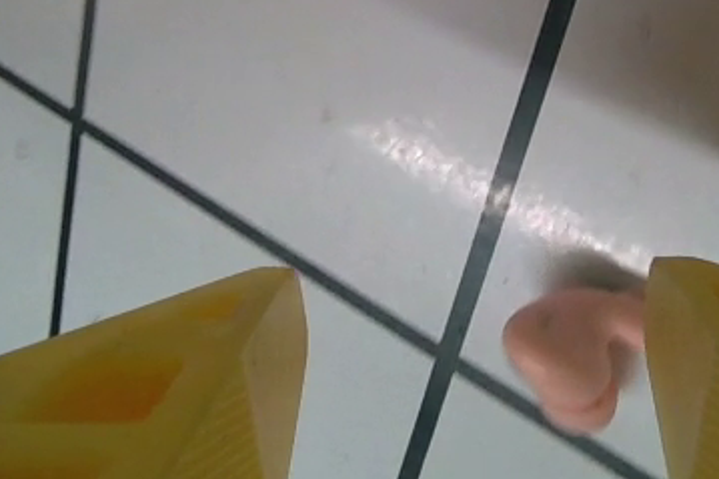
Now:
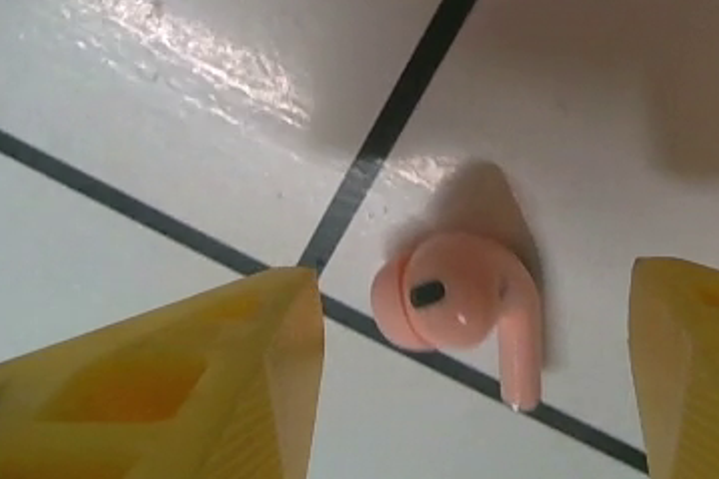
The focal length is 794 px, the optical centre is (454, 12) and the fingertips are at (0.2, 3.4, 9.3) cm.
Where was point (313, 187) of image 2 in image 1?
[448, 261]
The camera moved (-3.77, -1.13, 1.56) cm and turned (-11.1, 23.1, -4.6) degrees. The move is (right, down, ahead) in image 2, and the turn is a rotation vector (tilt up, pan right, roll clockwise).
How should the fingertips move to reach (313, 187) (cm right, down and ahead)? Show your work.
In image 1: (448, 261)
Lens distortion: small
With the camera's turn undone = (448, 261) rotated by (11.1, -23.1, 4.6) degrees = (100, 98)
Disparity in x = 100 − 313 = -213 px
Pixels from centre = 100 − 454 = -354 px
Depth = (focal length × move right − pixels from centre × move ahead) / disparity = (794 × (-3.77) − (-354) × 1.56) / (-213) = (-2993.38 − (-552.24)) / (-213) = -2441.14 / (-213) = 11.5 cm
Right of the camera = (x − centre x) × depth / focal length = (313 − 454) × 11.5 / 794 = -2.0 cm
Down from the camera = (y − centre y) × depth / focal length = (187 − 12) × 11.5 / 794 = 2.5 cm
From the fingertips = (right, down, depth) − fingertips = (-2.0, 2.5, 11.5) − (0.2, 3.4, 9.3) = (-2.2, -0.9, 2.2) cm
Between the fingers? no
